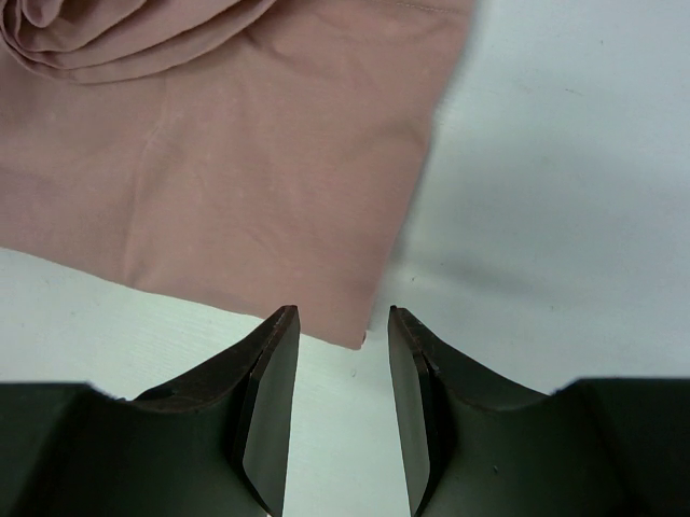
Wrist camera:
[INFO] the cloth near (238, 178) distance (gripper tips): 11.5 centimetres.
